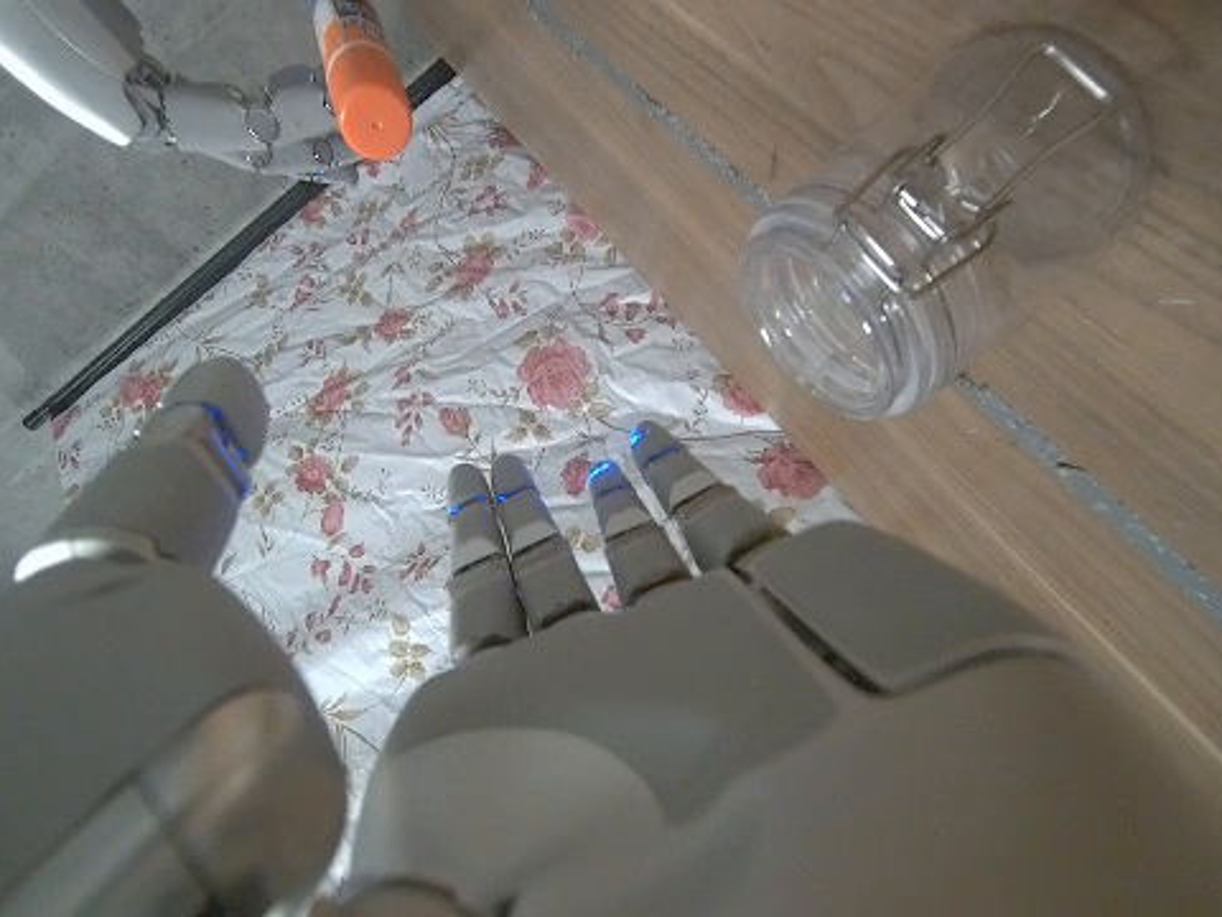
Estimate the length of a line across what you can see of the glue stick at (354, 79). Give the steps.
Real size ≈ 2.4 cm
Edge pixels: (327, 88), (395, 68)
Size in the image = √((395 − 327)² + (88 − 68)²) = 71 px
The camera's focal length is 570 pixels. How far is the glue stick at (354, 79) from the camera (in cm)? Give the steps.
Distance from the camera = focal length × real size / size in the image = 570 × 2.4 / 71 = 19.3 cm
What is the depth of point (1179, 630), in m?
0.259
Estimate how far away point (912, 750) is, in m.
0.050
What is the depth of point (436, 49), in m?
0.843
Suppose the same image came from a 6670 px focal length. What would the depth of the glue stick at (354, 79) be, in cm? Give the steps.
Distance from the camera = focal length × real size / size in the image = 6670 × 2.4 / 71 = 225.5 cm
